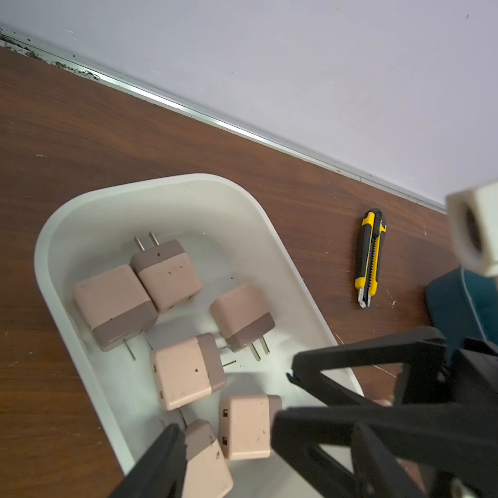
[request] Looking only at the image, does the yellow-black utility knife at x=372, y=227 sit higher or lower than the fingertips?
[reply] higher
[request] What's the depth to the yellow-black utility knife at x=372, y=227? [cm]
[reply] 40.1
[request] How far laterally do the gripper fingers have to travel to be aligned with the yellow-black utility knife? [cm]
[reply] right by 15.7
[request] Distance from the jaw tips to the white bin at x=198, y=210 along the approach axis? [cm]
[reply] 18.6
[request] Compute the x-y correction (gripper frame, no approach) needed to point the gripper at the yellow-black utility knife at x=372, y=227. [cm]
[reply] right by 15.7 / down by 4.1
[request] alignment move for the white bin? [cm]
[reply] left by 5.9 / up by 2.0
